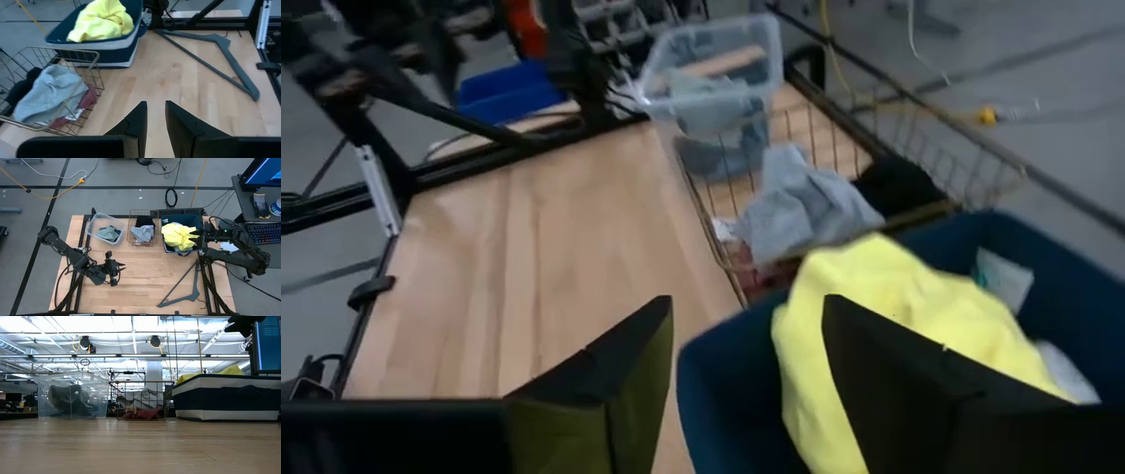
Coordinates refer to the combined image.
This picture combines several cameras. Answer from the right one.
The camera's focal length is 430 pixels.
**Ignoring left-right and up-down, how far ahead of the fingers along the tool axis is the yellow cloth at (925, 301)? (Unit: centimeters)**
~12.8 cm

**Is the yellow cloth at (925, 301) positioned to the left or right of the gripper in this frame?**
right

